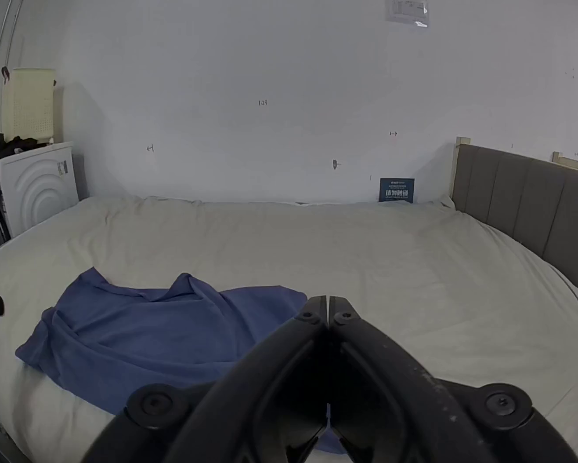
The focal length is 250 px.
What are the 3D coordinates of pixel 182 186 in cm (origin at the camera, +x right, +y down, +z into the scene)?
(-55.9, -21.3, 122.2)

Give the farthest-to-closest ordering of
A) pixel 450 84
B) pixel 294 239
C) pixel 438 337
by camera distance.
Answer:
pixel 450 84
pixel 294 239
pixel 438 337

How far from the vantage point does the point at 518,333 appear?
0.313 meters

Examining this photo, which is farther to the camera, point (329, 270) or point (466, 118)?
point (466, 118)

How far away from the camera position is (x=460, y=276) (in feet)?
1.666

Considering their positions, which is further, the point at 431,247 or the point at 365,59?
the point at 365,59

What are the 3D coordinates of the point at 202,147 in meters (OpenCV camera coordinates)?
(-0.431, -0.387, 1.131)

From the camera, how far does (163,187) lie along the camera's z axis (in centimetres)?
123.9

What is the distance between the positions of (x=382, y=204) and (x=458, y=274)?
604 mm

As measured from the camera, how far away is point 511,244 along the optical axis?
1.751ft

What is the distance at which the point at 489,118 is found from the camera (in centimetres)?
88.8

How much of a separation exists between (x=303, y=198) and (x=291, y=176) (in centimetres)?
11.8

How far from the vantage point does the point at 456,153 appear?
3.024 feet

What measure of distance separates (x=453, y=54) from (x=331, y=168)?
846 mm

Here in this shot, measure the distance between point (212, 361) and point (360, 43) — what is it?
1.218 meters

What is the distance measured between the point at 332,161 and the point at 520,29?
138.8 centimetres

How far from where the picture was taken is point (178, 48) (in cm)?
94.4

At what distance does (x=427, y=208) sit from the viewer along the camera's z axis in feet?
3.153

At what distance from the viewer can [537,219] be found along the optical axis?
0.448m

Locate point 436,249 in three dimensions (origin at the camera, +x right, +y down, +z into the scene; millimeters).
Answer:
(417, 66, 632)

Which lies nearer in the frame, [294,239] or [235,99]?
[294,239]

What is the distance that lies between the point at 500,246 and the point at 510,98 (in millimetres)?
953

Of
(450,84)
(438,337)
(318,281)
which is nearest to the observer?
(438,337)
